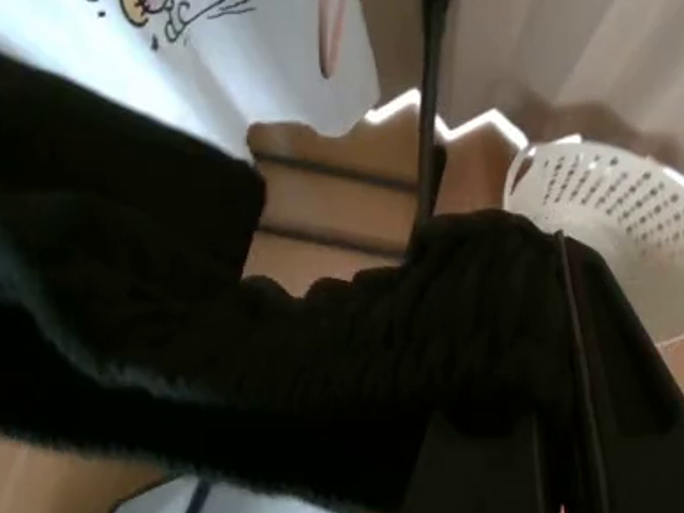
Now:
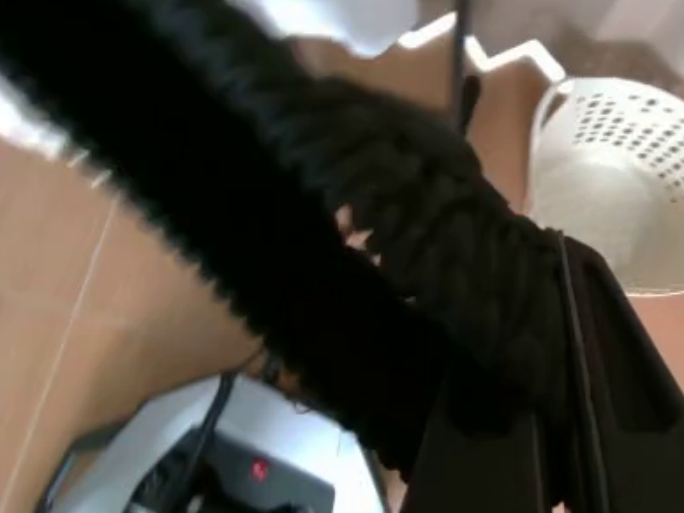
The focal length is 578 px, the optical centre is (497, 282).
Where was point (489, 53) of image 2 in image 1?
[451, 125]
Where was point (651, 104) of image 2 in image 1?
[613, 162]
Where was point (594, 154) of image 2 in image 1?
[563, 213]
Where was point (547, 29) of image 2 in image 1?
[506, 97]
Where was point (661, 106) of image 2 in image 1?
[623, 163]
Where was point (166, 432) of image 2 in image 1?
out of view
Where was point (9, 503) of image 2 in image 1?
out of view
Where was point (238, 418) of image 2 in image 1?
out of view
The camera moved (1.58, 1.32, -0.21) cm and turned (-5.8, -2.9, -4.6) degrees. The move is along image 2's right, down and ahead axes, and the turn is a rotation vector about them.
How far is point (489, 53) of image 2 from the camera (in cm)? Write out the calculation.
Match in image 1: (451, 125)
Lens distortion: small
With the camera's turn undone = (451, 125) rotated by (5.8, 2.9, 4.6) degrees = (495, 59)
Parallax in x = 495 - 489 = 6 px, too small to triangulate
Estimated depth ≈ 128.2 cm
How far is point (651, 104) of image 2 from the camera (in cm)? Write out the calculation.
Match in image 1: (613, 162)
Lens distortion: small
With the camera's turn undone = (613, 162) rotated by (5.8, 2.9, 4.6) degrees = (659, 109)
Parallax in x = 659 - 651 = 8 px, too small to triangulate
Estimated depth ≈ 110.8 cm
